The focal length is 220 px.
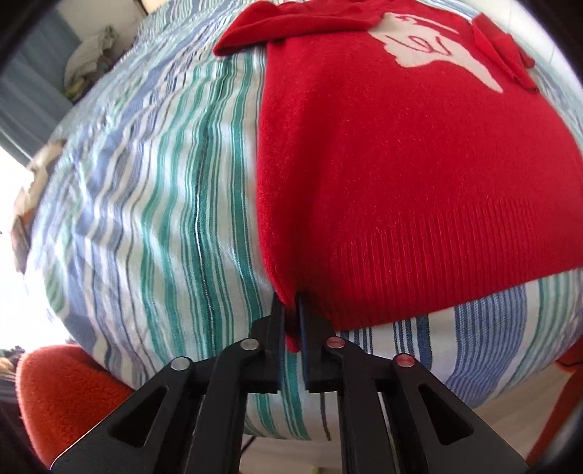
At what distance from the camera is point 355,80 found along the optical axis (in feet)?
0.36

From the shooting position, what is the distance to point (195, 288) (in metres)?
0.10

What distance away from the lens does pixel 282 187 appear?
0.335 feet

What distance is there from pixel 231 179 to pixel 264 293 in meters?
0.06

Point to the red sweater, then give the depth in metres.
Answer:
(401,175), 0.093 metres

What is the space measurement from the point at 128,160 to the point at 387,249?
0.21 metres

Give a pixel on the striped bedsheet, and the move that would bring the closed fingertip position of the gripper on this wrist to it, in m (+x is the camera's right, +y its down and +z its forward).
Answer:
[153,204], offset (-0.084, -0.058, -0.008)

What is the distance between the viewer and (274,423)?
0.09 meters

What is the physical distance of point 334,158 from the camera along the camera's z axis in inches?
4.06

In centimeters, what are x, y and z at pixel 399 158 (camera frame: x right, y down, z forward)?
(5.4, -4.0, 9.4)

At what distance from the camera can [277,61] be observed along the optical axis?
0.468 feet

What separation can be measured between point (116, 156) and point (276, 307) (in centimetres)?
21.0

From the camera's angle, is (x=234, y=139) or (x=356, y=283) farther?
(x=234, y=139)

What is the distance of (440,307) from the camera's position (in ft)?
0.26

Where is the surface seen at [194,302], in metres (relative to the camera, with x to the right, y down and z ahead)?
(-0.045, 0.030, 0.100)

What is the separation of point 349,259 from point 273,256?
33mm

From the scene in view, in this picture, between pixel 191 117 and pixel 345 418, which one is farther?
pixel 191 117

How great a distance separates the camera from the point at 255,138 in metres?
0.12

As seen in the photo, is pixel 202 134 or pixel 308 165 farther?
pixel 202 134
